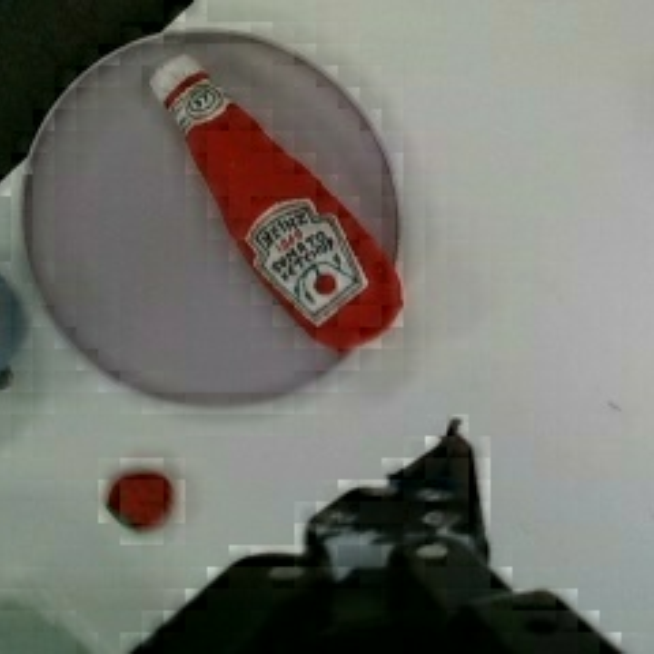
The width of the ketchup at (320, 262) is 57 millimeters.
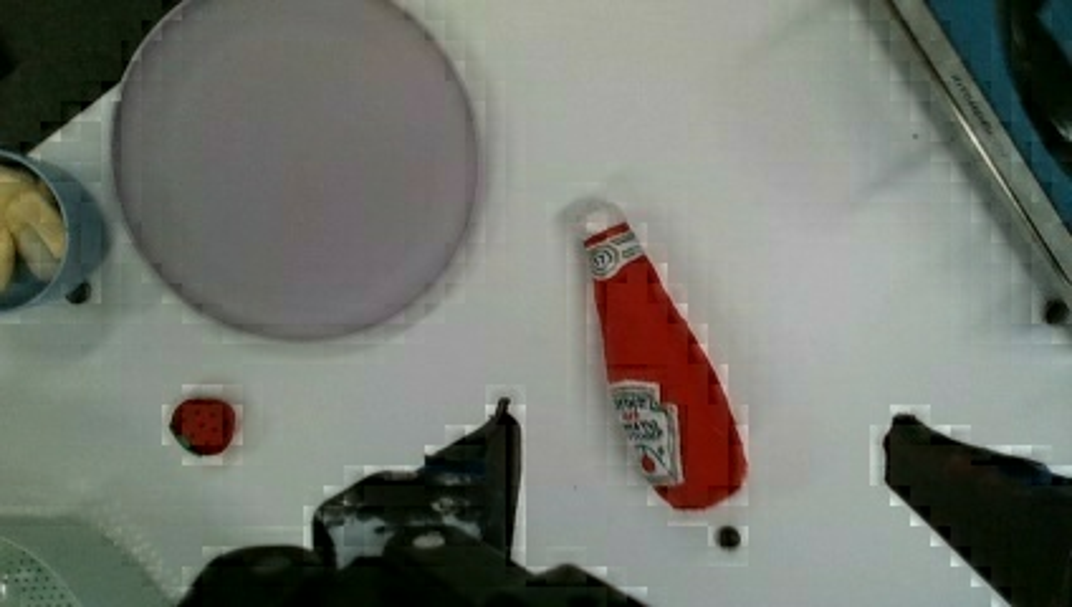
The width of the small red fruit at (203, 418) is 41 millimeters.
